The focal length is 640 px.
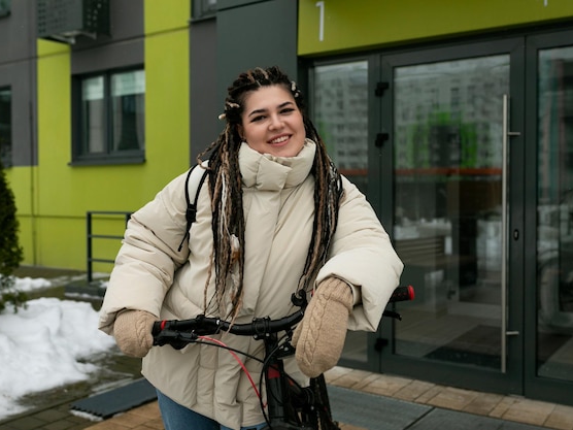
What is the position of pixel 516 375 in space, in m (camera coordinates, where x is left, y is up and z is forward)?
(-1.69, -1.18, 4.72)

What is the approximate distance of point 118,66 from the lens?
9.80m

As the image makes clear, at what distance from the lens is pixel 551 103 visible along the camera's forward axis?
4632mm

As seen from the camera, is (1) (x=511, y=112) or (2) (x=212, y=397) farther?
(1) (x=511, y=112)

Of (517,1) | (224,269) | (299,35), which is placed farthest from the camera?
(299,35)

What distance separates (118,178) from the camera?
987cm

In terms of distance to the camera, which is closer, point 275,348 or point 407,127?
point 275,348

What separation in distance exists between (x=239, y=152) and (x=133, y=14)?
8.08 m

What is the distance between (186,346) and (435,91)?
141 inches

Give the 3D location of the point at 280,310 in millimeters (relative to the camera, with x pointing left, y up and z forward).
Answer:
(19, -326, 2187)

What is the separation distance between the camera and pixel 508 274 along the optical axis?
4.75m

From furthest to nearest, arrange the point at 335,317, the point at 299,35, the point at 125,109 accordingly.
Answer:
1. the point at 125,109
2. the point at 299,35
3. the point at 335,317

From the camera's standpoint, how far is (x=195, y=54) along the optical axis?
8793mm

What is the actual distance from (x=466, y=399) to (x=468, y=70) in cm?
246

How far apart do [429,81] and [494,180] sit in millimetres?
935

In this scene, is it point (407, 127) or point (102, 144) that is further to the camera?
point (102, 144)

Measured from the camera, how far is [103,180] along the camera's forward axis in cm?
1007

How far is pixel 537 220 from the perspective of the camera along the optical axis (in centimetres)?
465

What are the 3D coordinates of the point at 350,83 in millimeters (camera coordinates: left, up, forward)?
(-547, 1122, 5470)

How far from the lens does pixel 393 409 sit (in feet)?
14.9

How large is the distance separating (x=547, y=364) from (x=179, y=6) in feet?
22.1

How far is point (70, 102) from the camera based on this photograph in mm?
10443

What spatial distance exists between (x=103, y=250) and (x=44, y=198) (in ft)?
5.97
